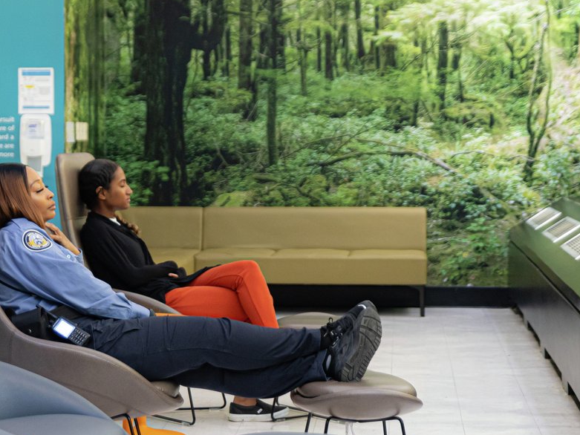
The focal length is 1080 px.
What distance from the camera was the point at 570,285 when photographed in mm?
5039

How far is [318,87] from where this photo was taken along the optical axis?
855 cm

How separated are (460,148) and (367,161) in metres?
0.73

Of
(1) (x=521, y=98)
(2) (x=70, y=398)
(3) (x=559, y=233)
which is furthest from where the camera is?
(1) (x=521, y=98)

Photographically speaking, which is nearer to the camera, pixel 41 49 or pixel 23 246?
pixel 23 246

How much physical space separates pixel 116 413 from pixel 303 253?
4502 mm

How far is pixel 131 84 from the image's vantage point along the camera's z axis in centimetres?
860

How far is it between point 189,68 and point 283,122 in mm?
867

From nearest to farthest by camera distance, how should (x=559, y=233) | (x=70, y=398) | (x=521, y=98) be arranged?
(x=70, y=398) < (x=559, y=233) < (x=521, y=98)

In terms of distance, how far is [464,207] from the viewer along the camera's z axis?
8572 millimetres

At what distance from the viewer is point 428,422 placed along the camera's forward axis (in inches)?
194

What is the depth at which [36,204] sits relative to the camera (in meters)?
3.86

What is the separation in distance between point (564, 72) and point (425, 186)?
1.36m

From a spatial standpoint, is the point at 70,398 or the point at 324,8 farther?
the point at 324,8

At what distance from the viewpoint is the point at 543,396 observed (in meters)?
5.44

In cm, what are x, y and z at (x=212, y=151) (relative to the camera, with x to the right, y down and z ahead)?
(-62, -53, 867)

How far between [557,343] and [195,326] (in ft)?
8.01

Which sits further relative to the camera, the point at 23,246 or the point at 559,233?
the point at 559,233

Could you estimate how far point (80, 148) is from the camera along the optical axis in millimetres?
7857

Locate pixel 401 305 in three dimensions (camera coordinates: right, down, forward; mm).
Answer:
(832, 659, 8242)

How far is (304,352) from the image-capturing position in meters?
3.82

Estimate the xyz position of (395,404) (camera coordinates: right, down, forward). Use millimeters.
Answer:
(338, 602, 3551)

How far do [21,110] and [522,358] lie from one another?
365 cm
